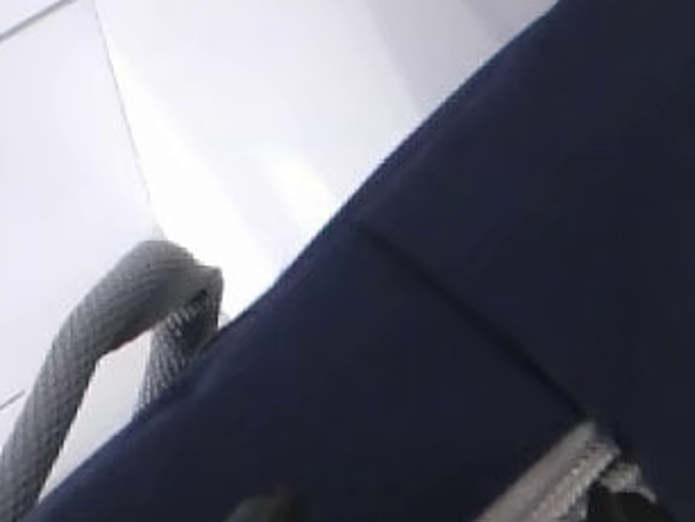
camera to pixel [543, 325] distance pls about 15.4 cm
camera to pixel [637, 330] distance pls about 15.6 cm
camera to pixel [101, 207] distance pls about 76.9 cm
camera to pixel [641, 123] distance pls about 17.0 cm
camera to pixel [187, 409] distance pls about 15.8 cm
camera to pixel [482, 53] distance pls about 31.9 cm
